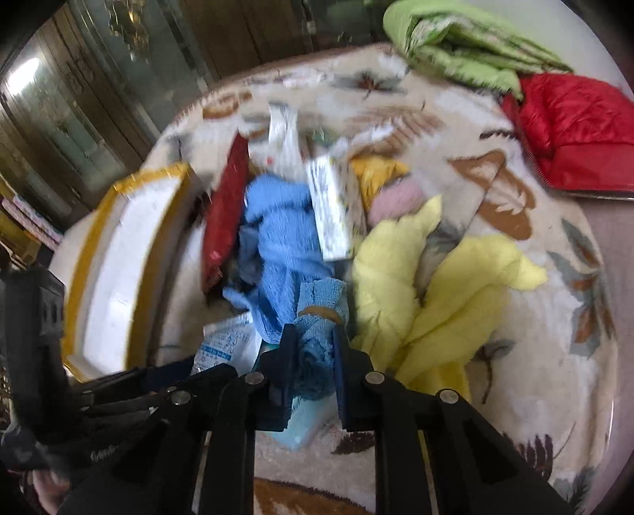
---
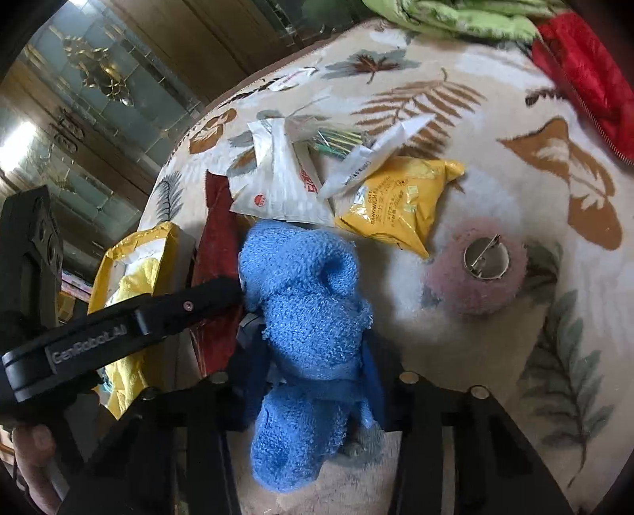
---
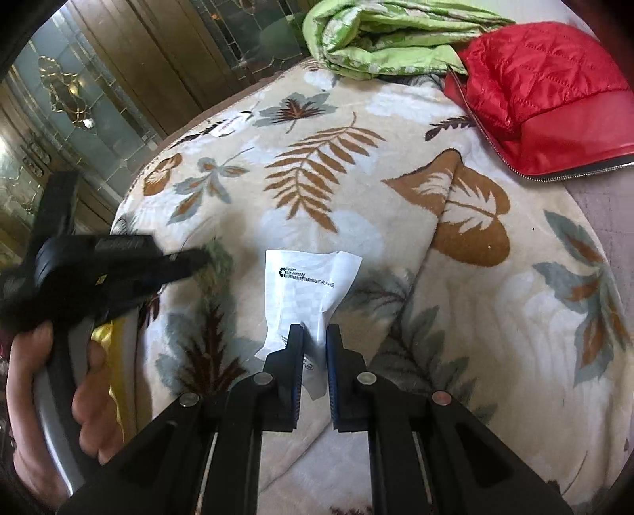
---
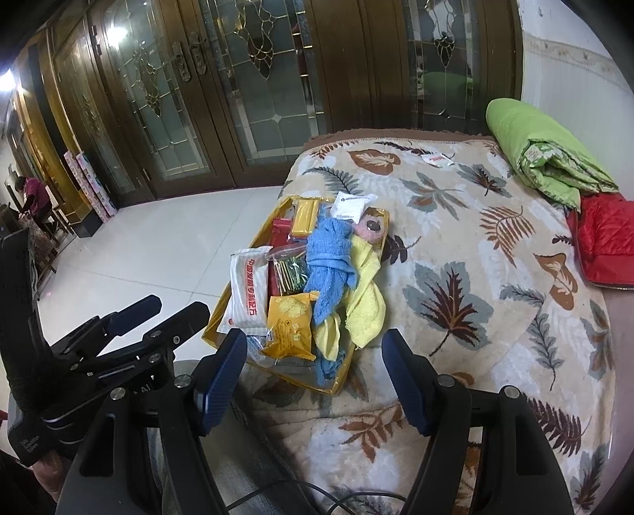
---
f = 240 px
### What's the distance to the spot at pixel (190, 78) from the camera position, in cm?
91.0 centimetres.

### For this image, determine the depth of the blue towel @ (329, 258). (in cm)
27.5 centimetres.

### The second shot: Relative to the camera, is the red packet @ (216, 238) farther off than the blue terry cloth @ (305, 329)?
Yes.

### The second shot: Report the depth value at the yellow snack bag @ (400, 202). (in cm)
12.4 centimetres.

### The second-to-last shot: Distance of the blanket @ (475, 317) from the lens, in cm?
14.4 centimetres.

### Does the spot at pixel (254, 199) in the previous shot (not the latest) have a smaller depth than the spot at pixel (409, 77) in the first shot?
Yes.

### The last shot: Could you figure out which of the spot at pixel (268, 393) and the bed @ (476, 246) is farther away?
The bed @ (476, 246).

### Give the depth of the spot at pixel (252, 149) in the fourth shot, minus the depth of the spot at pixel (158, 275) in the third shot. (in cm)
109.4 centimetres.

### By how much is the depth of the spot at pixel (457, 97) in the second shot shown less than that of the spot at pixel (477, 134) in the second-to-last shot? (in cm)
3.2 centimetres.

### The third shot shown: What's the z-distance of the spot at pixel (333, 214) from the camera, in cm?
22.3 centimetres.

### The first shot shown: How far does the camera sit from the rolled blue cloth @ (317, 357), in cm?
10.7 centimetres.

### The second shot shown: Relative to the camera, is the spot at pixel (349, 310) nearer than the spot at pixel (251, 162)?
Yes.

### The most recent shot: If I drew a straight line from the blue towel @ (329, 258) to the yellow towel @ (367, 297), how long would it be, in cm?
6.4 centimetres.

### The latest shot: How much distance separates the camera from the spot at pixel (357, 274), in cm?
28.9 centimetres.

